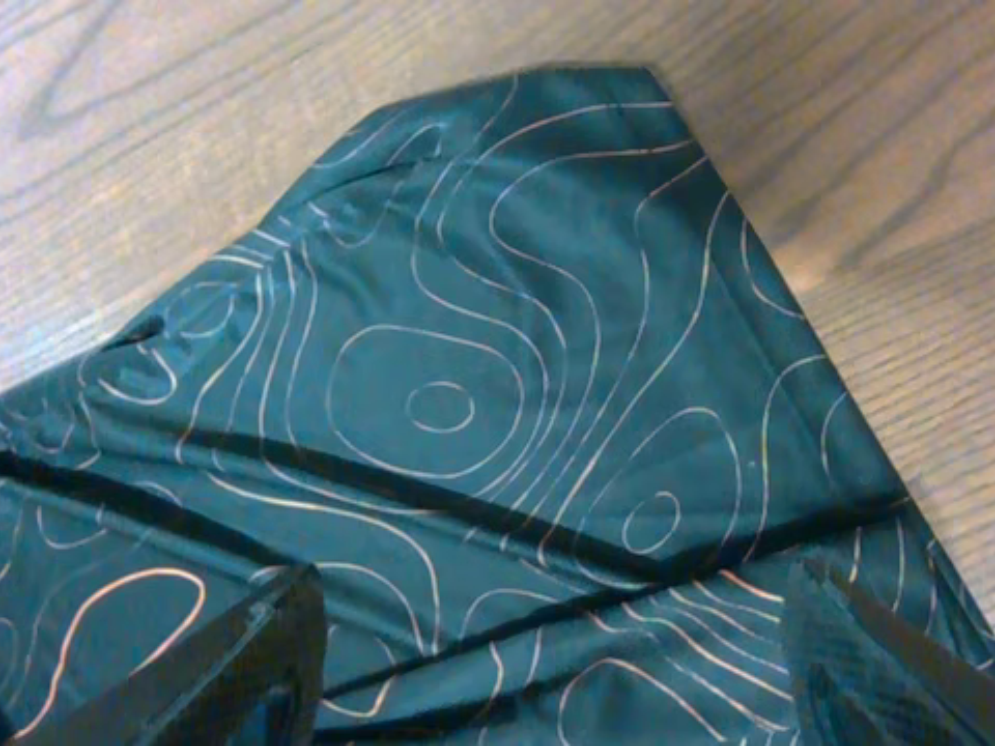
- the fabric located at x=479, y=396 distance from fingertips: 0.176 m
